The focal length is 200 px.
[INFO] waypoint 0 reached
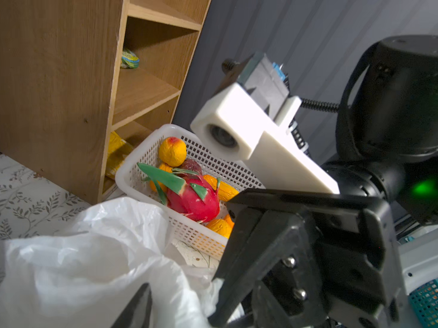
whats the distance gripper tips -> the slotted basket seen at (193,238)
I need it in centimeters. 29.4 cm
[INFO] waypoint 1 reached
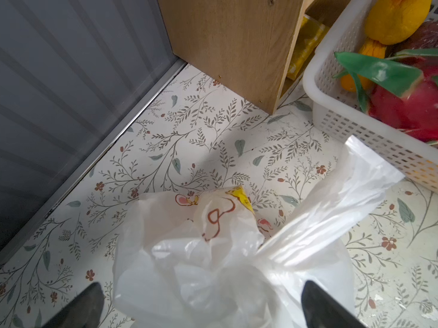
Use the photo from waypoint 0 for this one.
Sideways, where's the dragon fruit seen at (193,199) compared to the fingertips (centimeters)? left: 1.0 cm
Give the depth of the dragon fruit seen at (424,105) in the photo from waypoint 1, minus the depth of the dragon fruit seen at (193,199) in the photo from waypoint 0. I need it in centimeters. -16.0 cm
